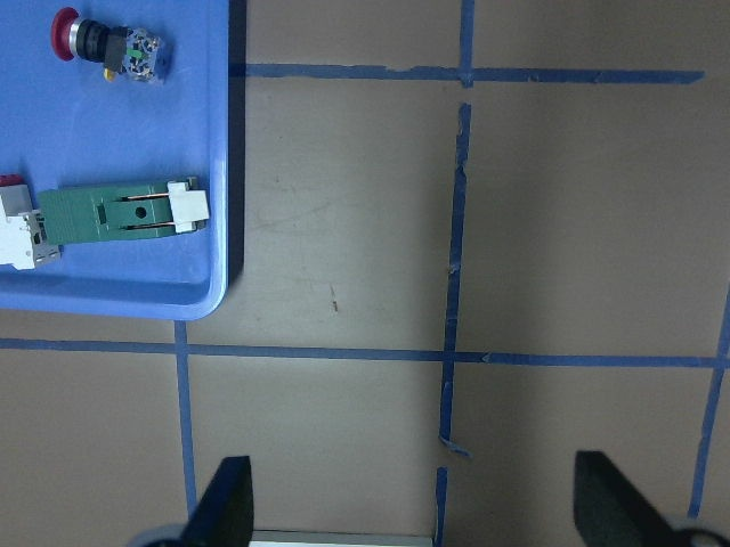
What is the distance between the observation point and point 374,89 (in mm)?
419

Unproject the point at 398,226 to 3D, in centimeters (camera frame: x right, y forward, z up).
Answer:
(2.4, 44.6, 3.9)

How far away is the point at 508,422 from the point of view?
489mm

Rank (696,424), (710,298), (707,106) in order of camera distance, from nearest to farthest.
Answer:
(707,106), (710,298), (696,424)

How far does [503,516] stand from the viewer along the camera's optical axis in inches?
20.20

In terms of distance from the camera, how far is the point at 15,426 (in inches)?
19.69

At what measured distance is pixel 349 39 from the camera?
0.41m

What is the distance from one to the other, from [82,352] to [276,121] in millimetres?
275

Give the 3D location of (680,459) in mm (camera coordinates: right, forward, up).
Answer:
(292, 495, -177)

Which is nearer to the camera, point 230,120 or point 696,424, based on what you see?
point 230,120

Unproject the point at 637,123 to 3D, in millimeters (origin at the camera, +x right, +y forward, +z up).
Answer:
(214, 422, 120)

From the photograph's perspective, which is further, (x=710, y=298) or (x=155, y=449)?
(x=155, y=449)

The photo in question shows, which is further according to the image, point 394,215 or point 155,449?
point 155,449

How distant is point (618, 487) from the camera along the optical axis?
0.12 metres

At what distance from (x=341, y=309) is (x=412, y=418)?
124 millimetres

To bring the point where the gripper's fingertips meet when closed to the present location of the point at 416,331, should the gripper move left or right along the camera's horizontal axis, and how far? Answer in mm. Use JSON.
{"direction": "right", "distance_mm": 30}

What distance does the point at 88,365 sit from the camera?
48.3 cm

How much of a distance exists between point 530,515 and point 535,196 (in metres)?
0.31

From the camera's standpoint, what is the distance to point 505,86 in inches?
16.39

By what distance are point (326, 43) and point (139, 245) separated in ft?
0.75

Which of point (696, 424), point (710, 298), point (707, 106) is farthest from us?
point (696, 424)

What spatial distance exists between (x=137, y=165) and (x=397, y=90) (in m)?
0.22

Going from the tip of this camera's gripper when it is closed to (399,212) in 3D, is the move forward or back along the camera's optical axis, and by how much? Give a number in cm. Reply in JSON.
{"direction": "forward", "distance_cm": 28.2}

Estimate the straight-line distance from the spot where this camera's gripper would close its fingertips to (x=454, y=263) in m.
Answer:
0.31

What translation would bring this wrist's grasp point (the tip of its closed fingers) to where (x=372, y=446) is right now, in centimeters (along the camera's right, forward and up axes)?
(-1.0, 33.7, -10.5)

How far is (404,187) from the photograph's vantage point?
0.44 m

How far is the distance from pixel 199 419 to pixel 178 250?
0.16 metres
